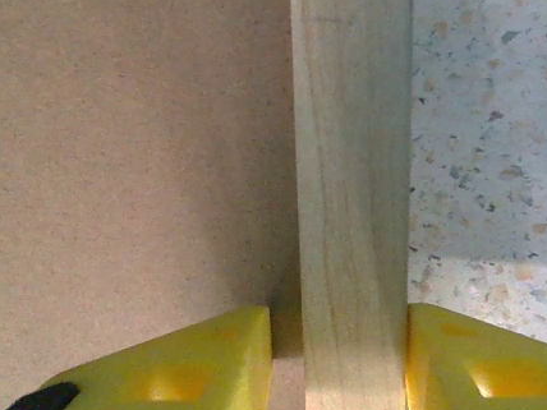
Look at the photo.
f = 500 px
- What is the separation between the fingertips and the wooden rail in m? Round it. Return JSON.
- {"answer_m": 0.04}
